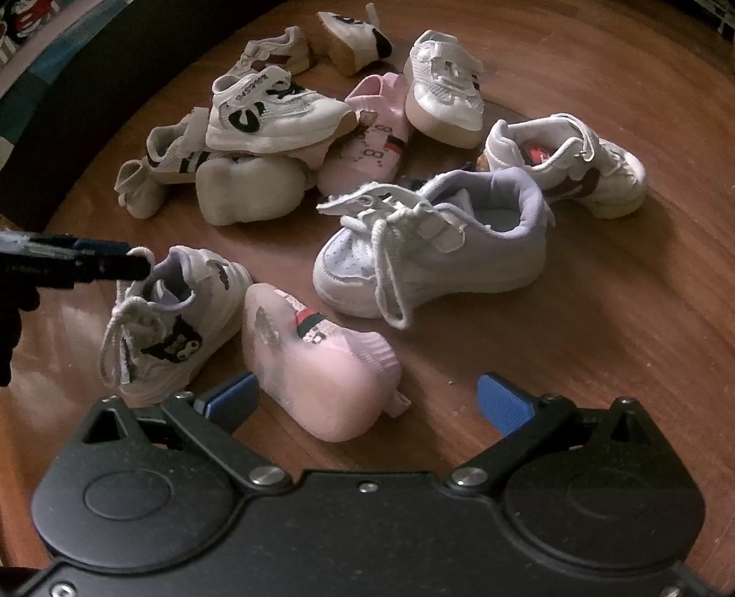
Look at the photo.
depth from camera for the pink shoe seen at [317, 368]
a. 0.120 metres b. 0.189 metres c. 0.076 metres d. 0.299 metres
b
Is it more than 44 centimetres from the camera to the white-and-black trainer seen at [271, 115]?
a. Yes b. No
b
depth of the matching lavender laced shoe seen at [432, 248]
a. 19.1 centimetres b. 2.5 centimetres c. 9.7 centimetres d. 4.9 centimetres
a
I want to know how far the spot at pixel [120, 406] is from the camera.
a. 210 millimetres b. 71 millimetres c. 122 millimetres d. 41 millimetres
b
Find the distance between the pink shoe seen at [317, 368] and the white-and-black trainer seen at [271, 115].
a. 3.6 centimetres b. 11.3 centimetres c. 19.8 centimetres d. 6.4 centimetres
c
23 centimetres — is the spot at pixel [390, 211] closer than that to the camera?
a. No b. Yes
b
